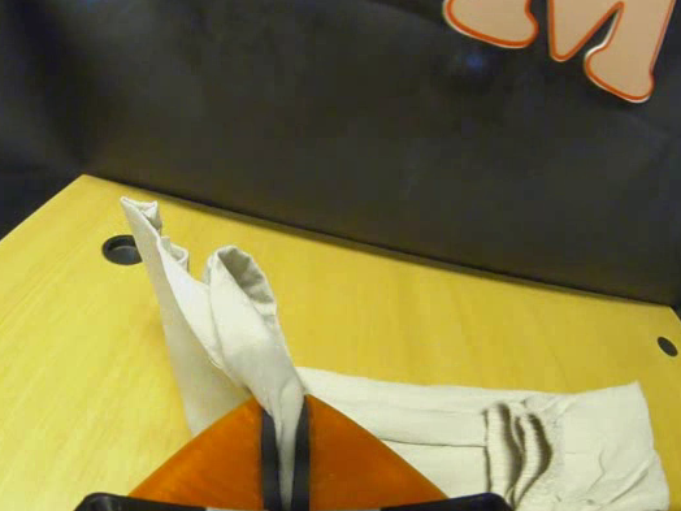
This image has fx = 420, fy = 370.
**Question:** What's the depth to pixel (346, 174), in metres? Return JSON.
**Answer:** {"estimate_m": 0.508}

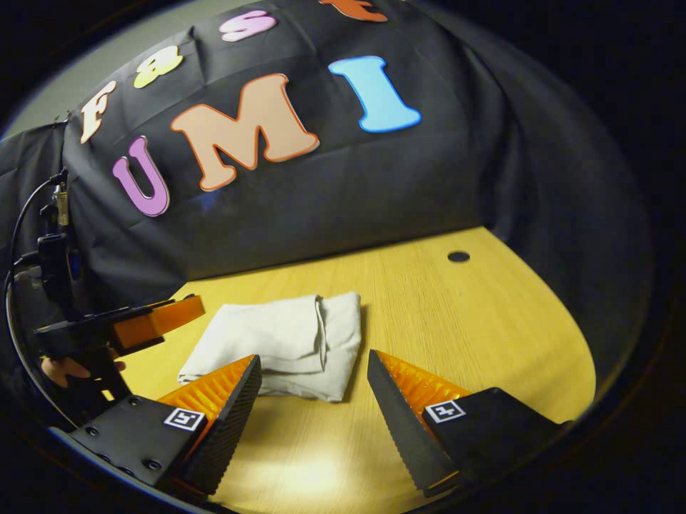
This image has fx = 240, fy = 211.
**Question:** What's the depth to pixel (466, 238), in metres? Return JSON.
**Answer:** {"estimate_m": 0.589}

